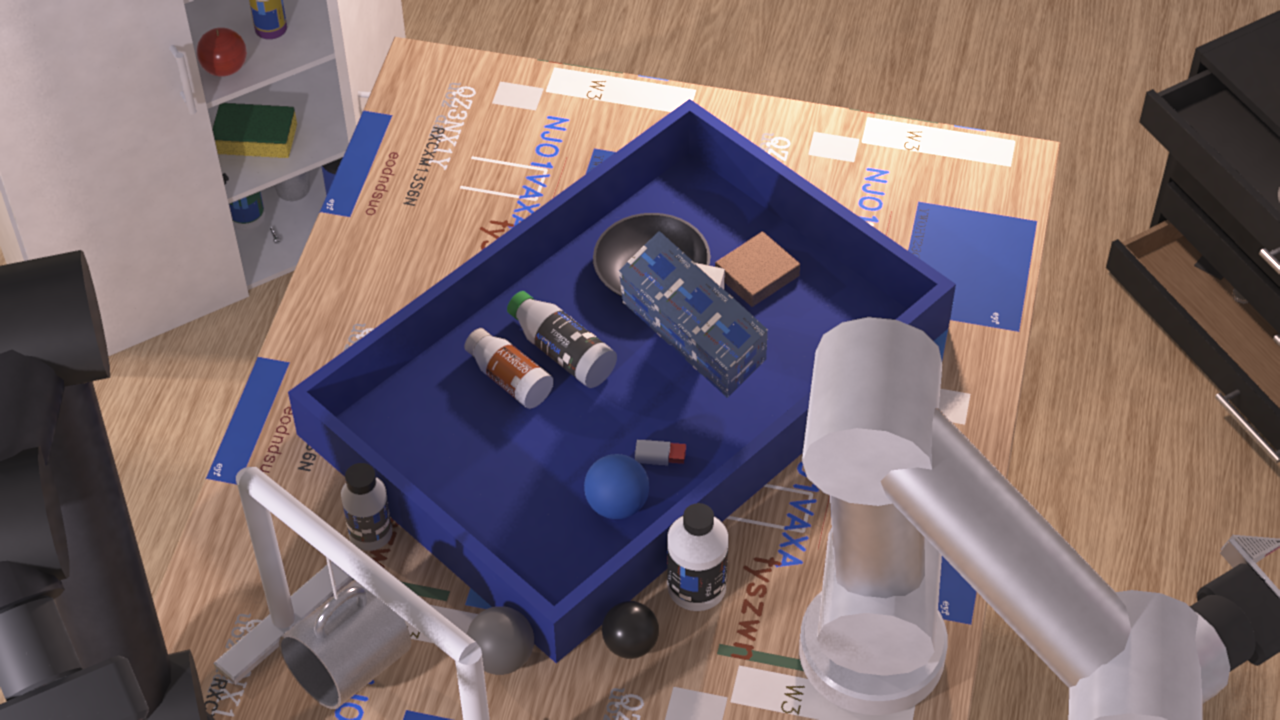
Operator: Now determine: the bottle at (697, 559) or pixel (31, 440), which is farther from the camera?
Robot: The bottle at (697, 559)
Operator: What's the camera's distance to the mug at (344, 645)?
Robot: 211 centimetres
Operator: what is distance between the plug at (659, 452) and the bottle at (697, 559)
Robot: 20 centimetres
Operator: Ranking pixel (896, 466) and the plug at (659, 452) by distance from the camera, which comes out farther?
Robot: The plug at (659, 452)
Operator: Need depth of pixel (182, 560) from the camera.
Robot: 231 centimetres
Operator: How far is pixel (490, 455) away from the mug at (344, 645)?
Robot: 34 centimetres
